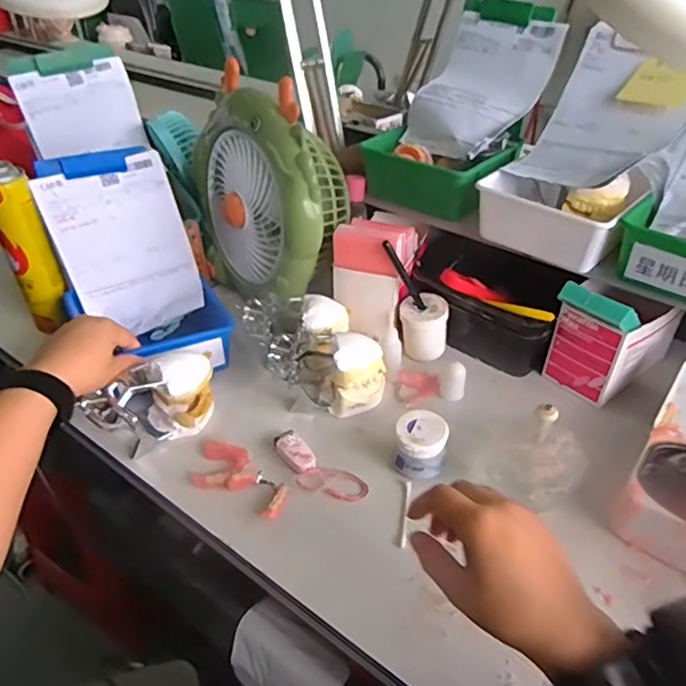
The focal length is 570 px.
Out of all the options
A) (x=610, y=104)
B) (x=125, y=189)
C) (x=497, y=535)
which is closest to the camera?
(x=497, y=535)

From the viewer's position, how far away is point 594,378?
2.022 feet

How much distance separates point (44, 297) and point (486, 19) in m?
0.649

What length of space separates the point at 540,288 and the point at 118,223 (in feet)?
1.738

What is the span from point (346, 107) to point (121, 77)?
1.184 feet

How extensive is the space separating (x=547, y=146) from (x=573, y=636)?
1.793 ft

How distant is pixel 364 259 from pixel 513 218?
0.550 feet

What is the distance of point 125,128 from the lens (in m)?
0.868

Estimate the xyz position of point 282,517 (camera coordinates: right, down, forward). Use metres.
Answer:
(-0.054, 0.160, 0.511)

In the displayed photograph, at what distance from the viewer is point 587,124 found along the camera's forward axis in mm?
643

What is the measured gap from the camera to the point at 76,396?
528 millimetres

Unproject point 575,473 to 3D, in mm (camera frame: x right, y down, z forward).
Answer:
(207, 116, 489)

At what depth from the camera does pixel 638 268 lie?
559 millimetres

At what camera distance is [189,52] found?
1.501 meters

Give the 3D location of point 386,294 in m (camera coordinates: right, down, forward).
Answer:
(0.053, -0.056, 0.676)

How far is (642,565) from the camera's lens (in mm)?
468

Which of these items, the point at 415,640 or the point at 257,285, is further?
the point at 257,285

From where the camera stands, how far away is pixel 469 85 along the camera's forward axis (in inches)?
28.82

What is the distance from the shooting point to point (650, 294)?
22.60 inches

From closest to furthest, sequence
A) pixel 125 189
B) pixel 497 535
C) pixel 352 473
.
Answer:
pixel 497 535 → pixel 352 473 → pixel 125 189

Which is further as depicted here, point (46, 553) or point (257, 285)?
point (46, 553)

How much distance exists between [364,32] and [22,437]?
2.196m

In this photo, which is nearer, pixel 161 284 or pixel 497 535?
pixel 497 535
